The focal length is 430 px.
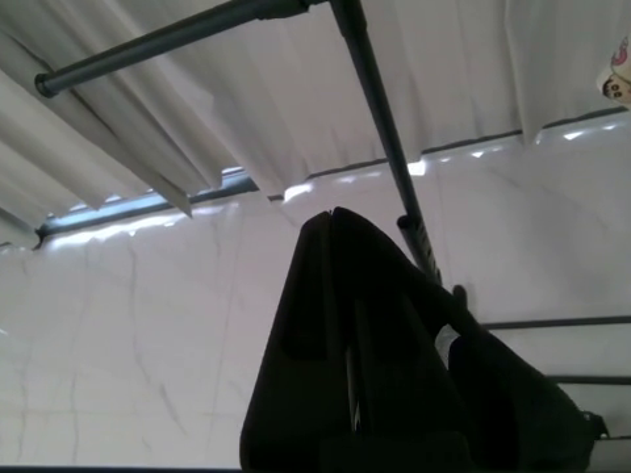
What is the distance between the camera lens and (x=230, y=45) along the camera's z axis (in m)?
1.26

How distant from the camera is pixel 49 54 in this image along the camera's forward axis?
121.0cm

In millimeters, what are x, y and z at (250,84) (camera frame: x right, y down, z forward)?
(-212, -496, 1385)

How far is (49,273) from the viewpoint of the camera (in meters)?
2.08

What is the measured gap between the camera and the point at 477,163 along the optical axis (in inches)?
60.01

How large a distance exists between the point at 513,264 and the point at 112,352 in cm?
152.1

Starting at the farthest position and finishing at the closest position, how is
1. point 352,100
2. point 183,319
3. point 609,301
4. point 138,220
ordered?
point 138,220, point 183,319, point 352,100, point 609,301

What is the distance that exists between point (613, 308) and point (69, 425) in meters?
1.87

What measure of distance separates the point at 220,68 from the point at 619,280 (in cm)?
129.7

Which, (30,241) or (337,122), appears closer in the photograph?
(337,122)

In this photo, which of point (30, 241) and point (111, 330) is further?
point (30, 241)

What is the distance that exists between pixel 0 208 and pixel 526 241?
230.8 centimetres

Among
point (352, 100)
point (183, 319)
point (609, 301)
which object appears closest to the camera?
point (609, 301)

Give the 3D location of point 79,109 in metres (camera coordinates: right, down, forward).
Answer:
(-0.720, -0.388, 1.266)

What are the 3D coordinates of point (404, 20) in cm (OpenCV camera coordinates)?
(25.1, -61.3, 121.6)

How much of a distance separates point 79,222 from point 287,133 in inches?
49.63

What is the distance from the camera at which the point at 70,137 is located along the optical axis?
5.354ft

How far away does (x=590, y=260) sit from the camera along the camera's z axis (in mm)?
1237

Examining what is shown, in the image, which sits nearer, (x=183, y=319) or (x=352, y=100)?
(x=352, y=100)

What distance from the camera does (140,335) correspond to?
66.39 inches

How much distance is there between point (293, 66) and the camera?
1345 millimetres

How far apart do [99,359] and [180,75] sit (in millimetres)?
1186

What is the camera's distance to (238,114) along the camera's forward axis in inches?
57.02
